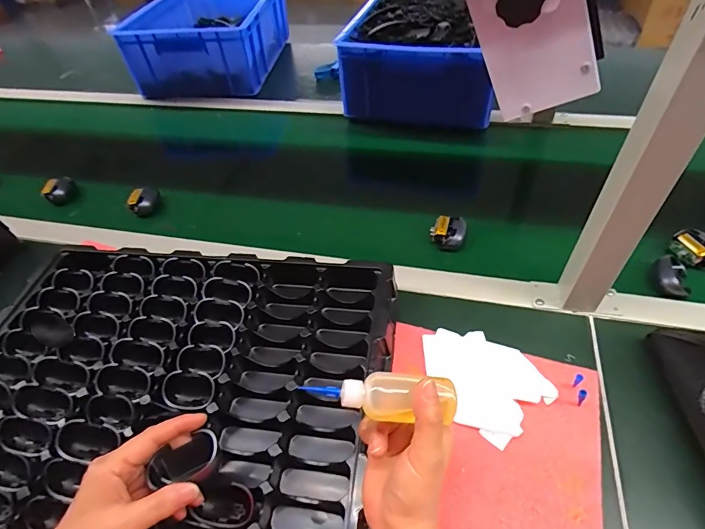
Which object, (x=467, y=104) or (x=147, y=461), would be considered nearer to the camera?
(x=147, y=461)

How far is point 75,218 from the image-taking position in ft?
2.196

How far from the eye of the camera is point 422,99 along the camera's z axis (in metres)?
0.760

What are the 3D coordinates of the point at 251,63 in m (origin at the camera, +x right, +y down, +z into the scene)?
(-0.215, -0.426, 0.876)

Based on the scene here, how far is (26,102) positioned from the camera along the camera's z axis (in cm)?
87.2

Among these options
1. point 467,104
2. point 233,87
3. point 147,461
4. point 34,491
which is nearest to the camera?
point 147,461

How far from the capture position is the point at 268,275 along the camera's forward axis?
1.710ft

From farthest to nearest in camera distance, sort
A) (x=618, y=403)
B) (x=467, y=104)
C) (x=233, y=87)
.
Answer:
(x=233, y=87), (x=467, y=104), (x=618, y=403)

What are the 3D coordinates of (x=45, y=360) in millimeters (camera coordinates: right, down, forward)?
(-321, 100, 428)

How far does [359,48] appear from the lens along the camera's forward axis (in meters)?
0.722

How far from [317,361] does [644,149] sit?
36.2 centimetres

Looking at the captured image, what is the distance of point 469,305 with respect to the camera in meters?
0.503

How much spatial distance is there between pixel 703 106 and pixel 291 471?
1.461ft

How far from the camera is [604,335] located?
0.461m

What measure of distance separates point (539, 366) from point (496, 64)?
0.303 meters

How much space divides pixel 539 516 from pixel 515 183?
2.044 feet

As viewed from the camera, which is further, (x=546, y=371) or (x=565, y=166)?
(x=565, y=166)

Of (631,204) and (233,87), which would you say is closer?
(631,204)

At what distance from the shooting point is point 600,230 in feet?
1.319

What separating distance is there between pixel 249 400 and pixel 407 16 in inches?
28.00

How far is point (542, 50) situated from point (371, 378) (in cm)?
31.5

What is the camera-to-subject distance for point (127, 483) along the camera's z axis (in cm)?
30.9

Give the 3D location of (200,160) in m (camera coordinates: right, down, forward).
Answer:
(-0.373, -0.255, 1.013)
